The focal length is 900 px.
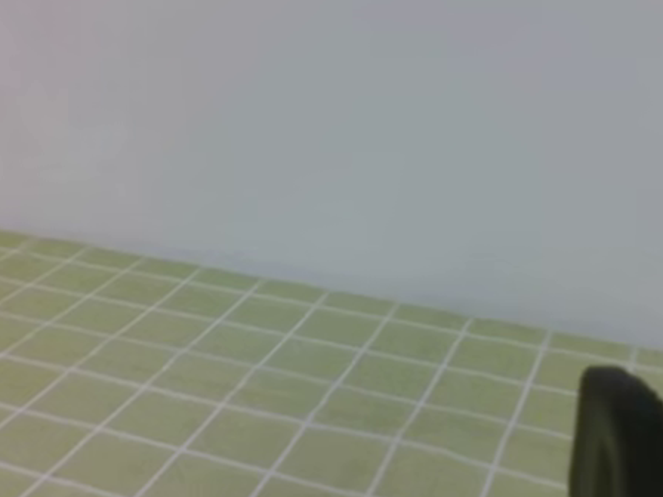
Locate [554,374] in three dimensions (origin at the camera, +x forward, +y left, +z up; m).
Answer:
(0.483, -0.119, -0.068)

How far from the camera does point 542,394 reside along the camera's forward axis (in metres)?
0.466

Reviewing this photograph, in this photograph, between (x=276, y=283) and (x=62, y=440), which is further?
(x=276, y=283)

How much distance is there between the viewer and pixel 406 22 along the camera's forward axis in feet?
1.622

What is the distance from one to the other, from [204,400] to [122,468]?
0.063 meters

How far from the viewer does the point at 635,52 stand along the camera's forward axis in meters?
0.456

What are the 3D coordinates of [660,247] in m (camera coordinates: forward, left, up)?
(0.492, -0.179, 0.000)

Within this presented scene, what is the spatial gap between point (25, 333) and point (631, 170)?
35.3 centimetres

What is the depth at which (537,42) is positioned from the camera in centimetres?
47.2

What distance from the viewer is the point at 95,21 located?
57.1 cm

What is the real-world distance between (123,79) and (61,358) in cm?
18.8

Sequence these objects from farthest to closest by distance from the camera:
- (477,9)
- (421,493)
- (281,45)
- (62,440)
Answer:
(281,45)
(477,9)
(62,440)
(421,493)

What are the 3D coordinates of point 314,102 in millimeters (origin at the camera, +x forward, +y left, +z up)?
(535, 10, 87)

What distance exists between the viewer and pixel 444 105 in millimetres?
506

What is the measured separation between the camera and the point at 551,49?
0.471 metres

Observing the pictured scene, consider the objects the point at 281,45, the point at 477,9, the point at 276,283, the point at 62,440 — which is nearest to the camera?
the point at 62,440

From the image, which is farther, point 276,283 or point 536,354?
point 276,283

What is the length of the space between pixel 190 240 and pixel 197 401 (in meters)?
0.175

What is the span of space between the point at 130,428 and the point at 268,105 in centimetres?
21.4

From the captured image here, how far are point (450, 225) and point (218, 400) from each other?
173 millimetres

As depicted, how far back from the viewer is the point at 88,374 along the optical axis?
1.595 ft

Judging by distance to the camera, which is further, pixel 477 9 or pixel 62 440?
pixel 477 9

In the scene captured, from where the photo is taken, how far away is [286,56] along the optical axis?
0.531 m
